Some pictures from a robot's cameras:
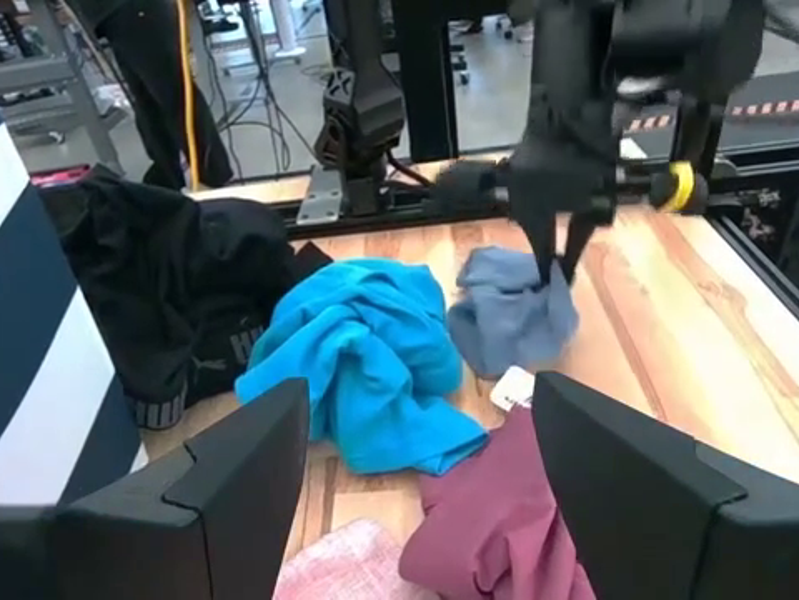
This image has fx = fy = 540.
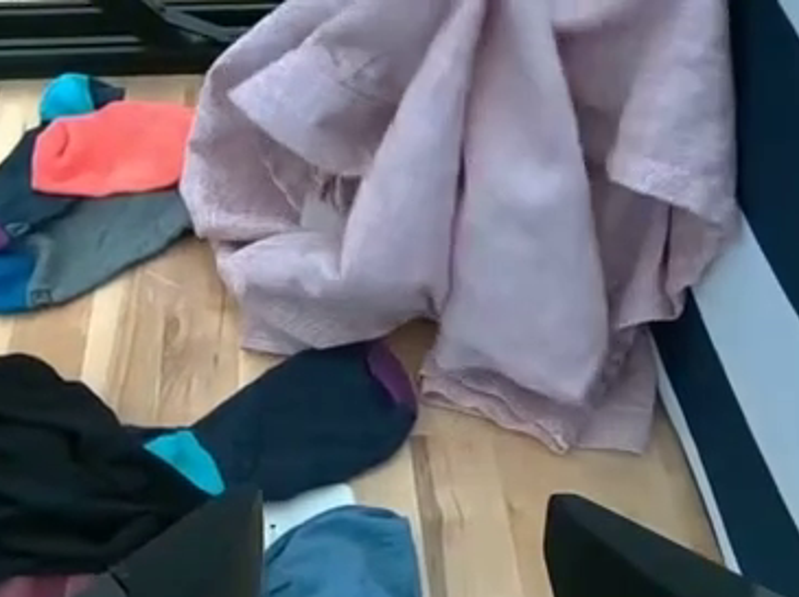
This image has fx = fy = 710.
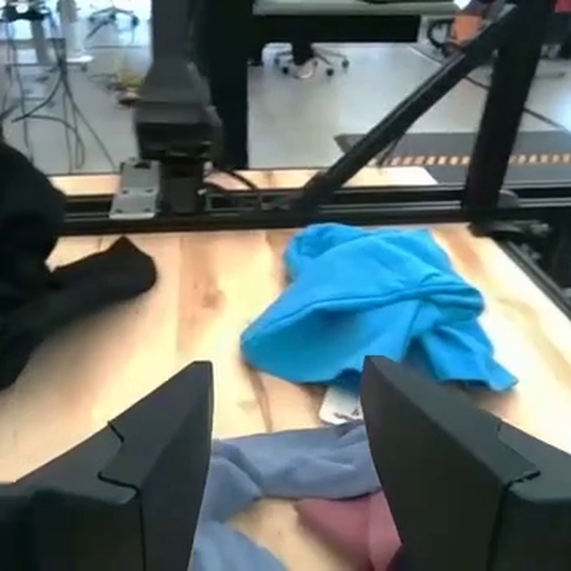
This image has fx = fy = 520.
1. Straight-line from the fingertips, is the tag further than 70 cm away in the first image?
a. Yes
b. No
b
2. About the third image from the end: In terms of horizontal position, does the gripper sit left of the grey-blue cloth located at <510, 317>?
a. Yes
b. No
a
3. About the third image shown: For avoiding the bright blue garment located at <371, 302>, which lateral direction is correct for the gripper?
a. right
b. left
b
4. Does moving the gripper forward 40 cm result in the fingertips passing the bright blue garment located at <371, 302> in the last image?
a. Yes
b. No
a
